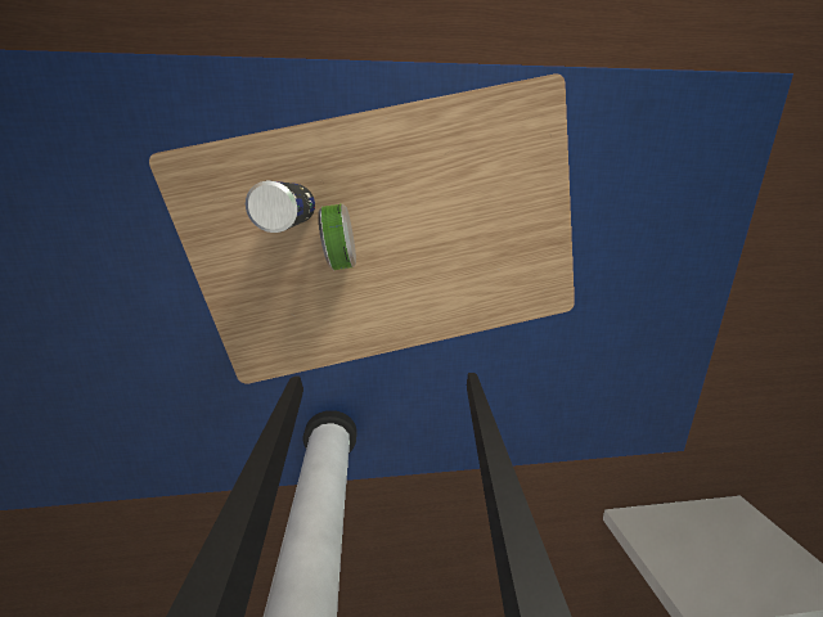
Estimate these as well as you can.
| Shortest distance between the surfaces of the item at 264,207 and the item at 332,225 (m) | 0.011 |
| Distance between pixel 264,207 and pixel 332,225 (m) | 0.086 |
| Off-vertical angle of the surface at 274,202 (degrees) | 90 |
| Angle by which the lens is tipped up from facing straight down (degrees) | 19 |
